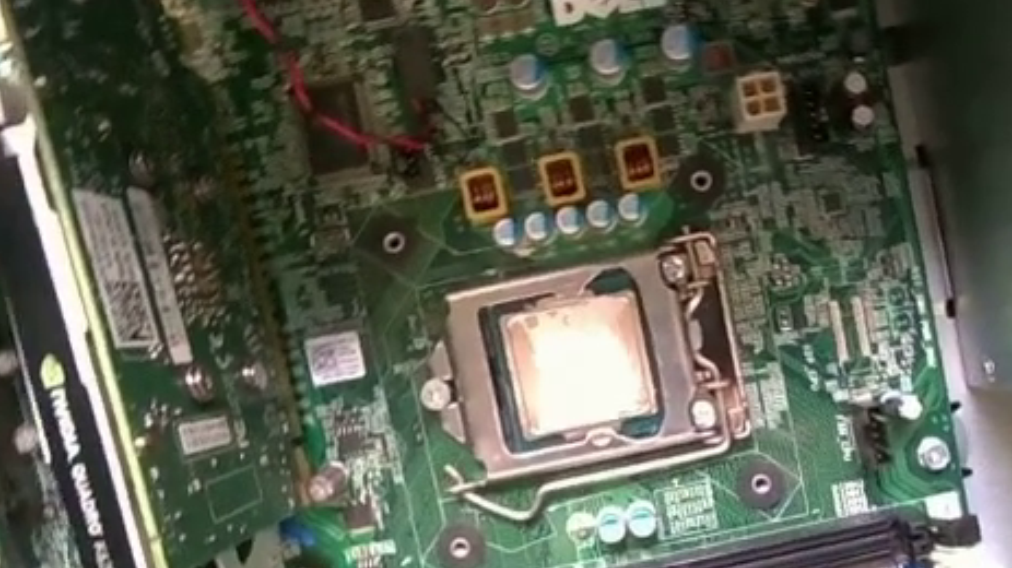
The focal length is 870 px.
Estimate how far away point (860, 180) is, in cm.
21.0
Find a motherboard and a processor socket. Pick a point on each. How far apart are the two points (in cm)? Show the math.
Motherboard: at (479, 254), depth ≈ 20.7 cm
Processor socket: at (597, 363), depth ≈ 20.5 cm
Difference across the image ≈ 3.9 cm
Depth difference = 20.7 - 20.5 = 0.2 cm
Distance = sqrt(difference across the image^2 + depth difference^2) = sqrt(3.9^2 + 0.2^2) = 3.9 cm
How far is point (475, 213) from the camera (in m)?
0.200
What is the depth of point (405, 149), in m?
0.200
